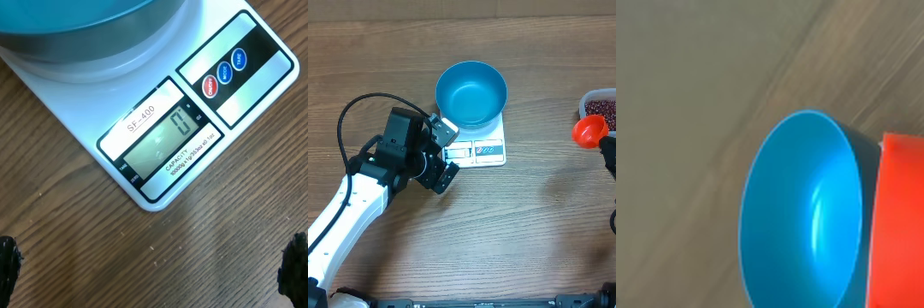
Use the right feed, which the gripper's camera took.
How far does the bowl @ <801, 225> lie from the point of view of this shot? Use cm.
49.8 centimeters.
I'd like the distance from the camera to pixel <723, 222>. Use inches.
29.9 inches.
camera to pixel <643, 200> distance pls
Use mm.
855 millimeters.
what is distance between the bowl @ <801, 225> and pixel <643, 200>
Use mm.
409 millimeters.
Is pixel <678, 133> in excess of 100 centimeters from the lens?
No.
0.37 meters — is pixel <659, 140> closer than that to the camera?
No.
